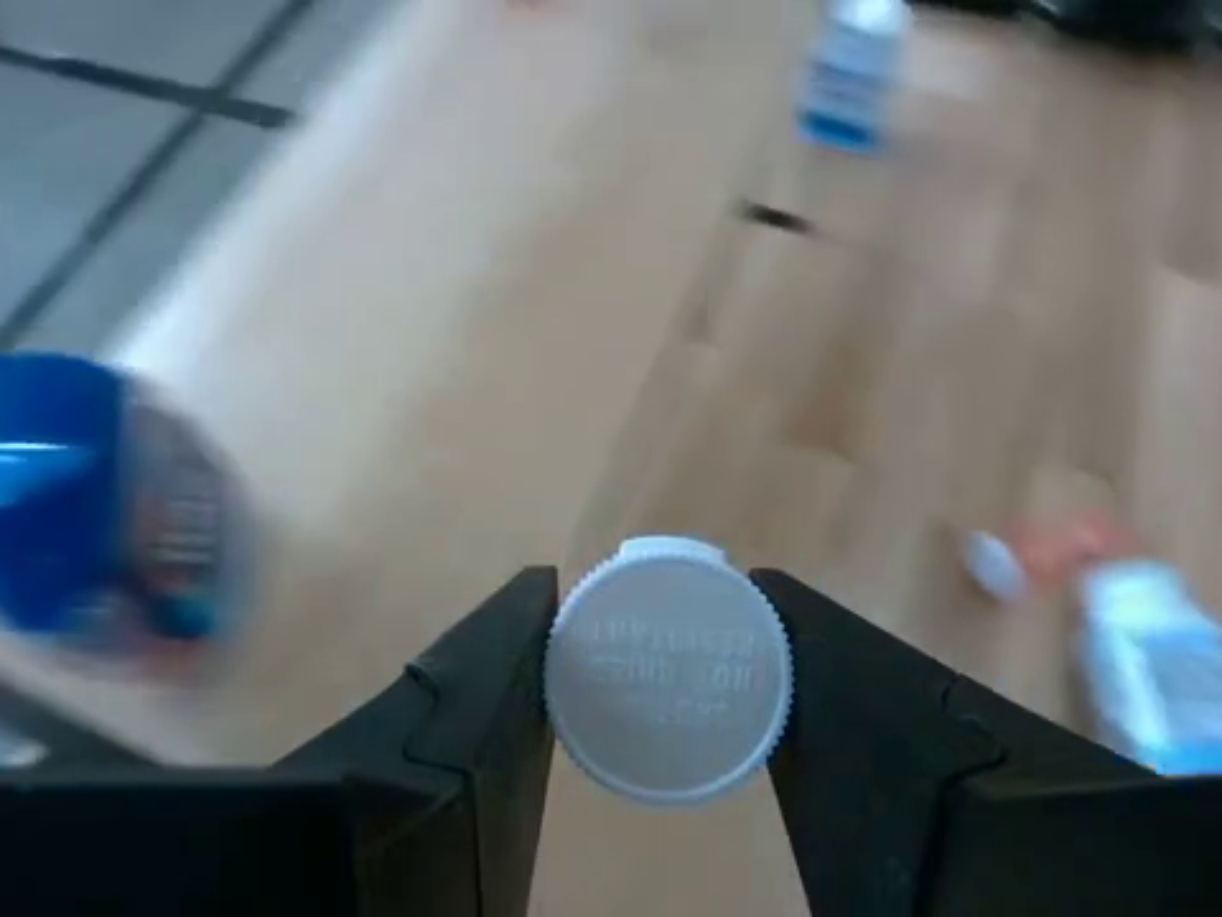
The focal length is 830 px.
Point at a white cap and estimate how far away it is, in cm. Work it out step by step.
Location: (668, 650)
Opposite edges: (579, 583), (755, 770)
Size in pixels = √((755 − 579)² + (770 − 583)²) = 257 px
Real size ≈ 2.7 cm
Depth = focal length × real size ÷ size in pixels = 830 × 2.7 ÷ 257 = 8.7 cm
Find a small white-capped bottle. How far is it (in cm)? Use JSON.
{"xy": [1164, 676], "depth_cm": 31.8}
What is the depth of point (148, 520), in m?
0.196
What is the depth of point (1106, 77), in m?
0.533
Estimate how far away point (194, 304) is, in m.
0.311
